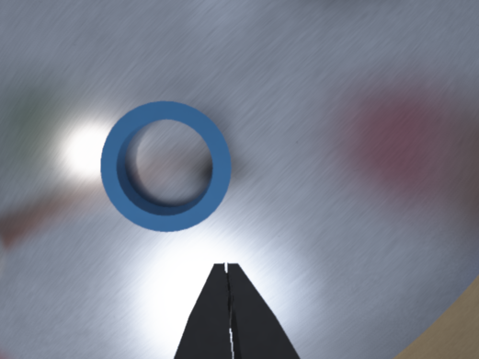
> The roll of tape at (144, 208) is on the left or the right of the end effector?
left
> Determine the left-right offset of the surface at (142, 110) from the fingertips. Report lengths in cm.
left 5.8 cm
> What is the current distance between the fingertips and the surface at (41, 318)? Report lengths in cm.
around 27.8 cm
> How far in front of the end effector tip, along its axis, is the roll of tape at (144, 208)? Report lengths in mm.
around 102 mm
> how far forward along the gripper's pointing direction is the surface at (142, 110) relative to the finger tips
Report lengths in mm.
around 97 mm
